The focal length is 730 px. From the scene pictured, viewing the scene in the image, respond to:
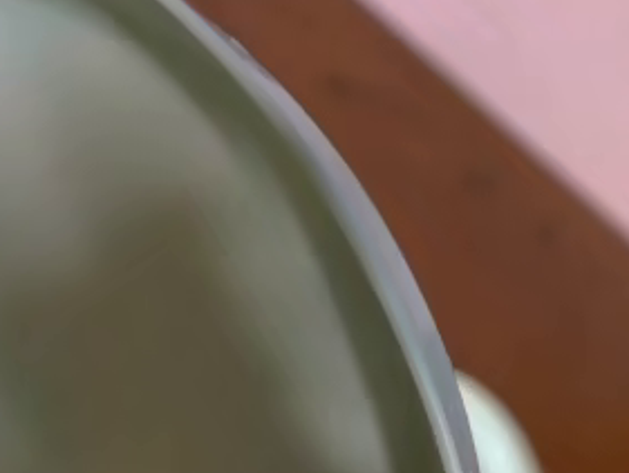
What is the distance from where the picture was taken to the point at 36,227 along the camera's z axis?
0.412ft

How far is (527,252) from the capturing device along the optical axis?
1.843ft

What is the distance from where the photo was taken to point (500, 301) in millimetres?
522

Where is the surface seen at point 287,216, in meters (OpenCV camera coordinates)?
(-0.003, -0.003, 0.102)

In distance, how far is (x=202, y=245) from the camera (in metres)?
0.111

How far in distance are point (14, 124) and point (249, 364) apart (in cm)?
5.1

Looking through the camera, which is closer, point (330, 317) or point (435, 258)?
point (330, 317)

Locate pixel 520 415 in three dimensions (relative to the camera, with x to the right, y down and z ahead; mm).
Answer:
(143, 125, 483)

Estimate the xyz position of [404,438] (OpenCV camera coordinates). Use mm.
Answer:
(12, 28, 98)

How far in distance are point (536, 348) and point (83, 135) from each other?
0.460 metres

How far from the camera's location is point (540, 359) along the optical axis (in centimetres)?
51.9

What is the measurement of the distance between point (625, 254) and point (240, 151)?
61.7 centimetres

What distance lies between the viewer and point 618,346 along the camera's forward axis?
579mm

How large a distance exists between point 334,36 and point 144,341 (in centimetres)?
44.9

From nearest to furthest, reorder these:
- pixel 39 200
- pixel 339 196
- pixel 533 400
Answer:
pixel 339 196 < pixel 39 200 < pixel 533 400

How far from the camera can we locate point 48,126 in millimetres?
120

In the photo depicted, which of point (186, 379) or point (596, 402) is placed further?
point (596, 402)

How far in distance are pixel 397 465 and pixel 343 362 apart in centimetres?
1.6

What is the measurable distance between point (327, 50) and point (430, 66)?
10.2 cm

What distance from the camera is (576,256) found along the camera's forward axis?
0.596 m

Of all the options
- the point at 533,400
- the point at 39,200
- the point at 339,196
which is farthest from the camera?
the point at 533,400

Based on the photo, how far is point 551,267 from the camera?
1.871 ft
